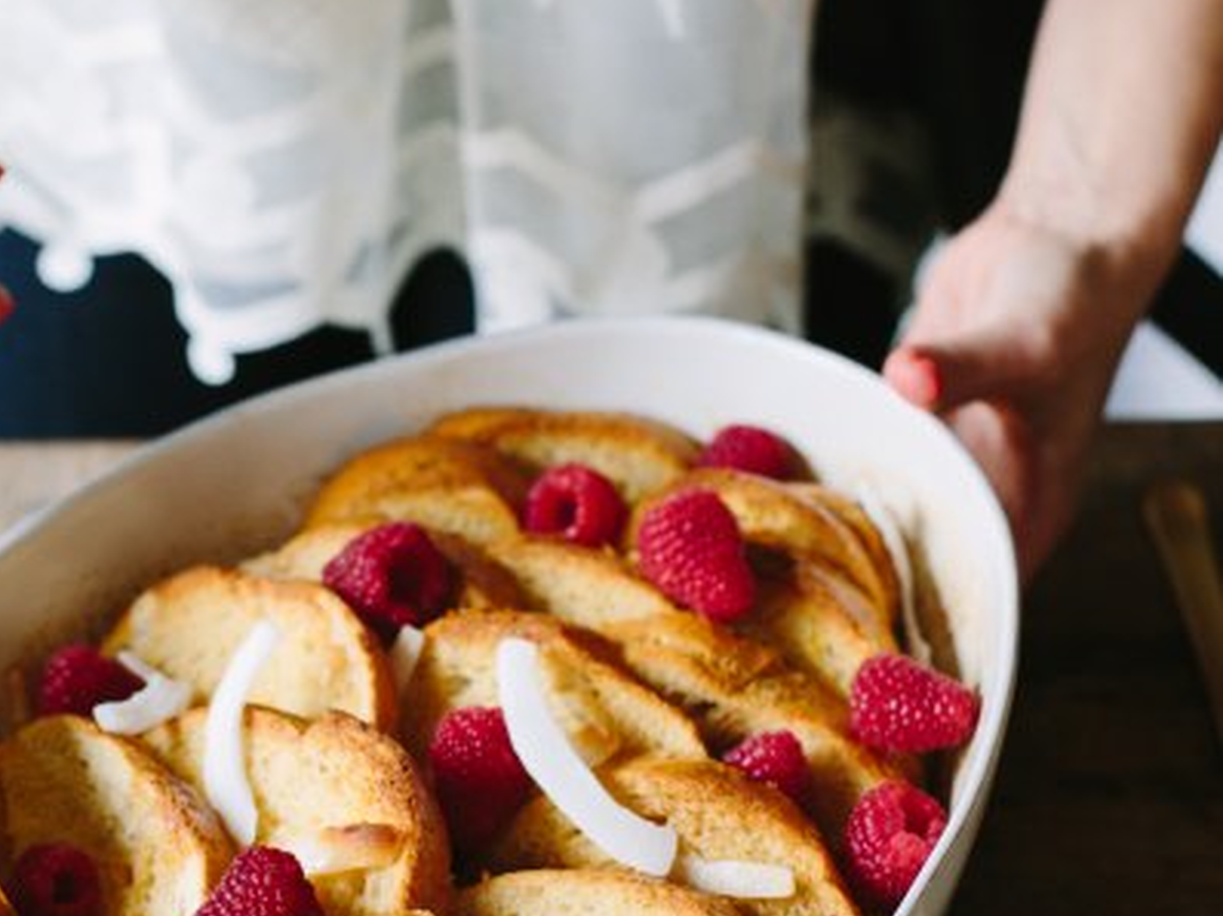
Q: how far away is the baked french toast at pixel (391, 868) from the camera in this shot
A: 76.2 centimetres.
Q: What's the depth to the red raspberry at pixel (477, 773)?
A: 79.5 centimetres.
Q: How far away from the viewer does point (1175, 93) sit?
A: 90.5 centimetres.
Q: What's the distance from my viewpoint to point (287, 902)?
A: 75.0 centimetres.
